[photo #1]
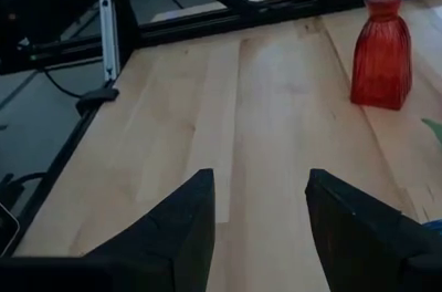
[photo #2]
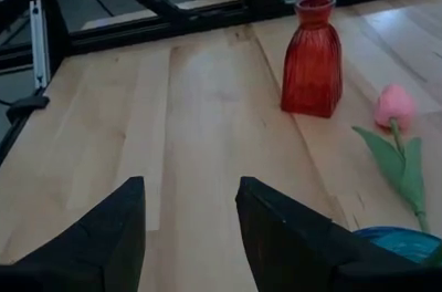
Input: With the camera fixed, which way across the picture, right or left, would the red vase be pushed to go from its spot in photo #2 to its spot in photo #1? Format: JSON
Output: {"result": "right"}
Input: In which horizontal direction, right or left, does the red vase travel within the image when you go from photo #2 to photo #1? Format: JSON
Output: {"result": "right"}
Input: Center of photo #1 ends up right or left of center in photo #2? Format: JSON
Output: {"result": "left"}
